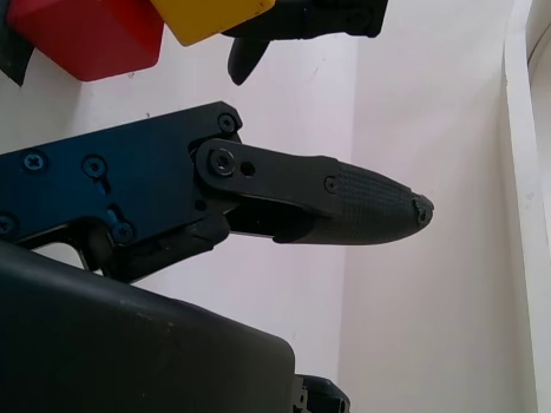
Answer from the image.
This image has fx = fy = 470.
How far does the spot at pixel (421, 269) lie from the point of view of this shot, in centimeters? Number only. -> 64.4
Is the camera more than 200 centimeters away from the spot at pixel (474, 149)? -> no
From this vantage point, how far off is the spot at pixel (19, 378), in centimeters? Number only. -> 5.4
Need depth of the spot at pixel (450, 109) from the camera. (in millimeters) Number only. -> 759
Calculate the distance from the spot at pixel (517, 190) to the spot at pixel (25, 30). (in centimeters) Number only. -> 52.1
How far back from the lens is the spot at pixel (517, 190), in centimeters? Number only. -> 54.2
